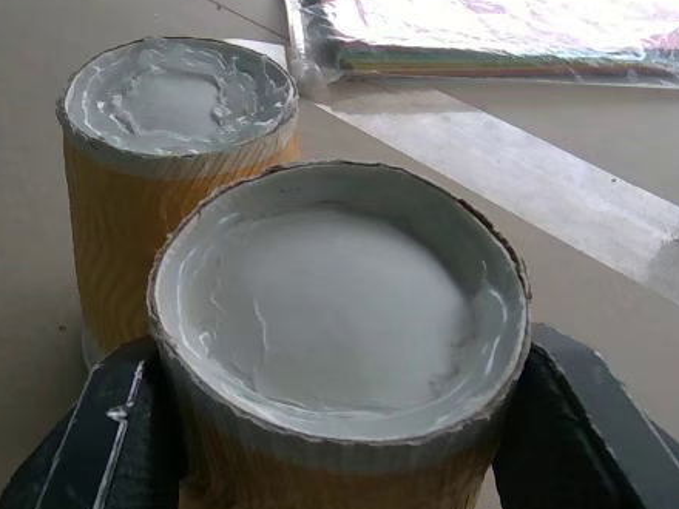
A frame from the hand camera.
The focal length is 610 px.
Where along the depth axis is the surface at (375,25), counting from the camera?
In this image, the depth of the surface at (375,25) is roughly 32.1 cm.
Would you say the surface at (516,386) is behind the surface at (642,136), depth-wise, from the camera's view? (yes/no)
No.
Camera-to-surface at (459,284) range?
The picture puts the surface at (459,284) at a depth of 9.1 cm.
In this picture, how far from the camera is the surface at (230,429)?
The distance between the lens and the surface at (230,429) is 7.2 cm.
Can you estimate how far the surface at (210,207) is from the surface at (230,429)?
The segment joining the surface at (230,429) and the surface at (210,207) has a length of 3.7 cm.
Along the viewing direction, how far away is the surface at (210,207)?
In camera coordinates, the surface at (210,207) has a depth of 9.4 cm.
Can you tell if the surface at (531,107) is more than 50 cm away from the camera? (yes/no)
No.
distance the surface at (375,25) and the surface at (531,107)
The surface at (375,25) and the surface at (531,107) are 8.9 cm apart.
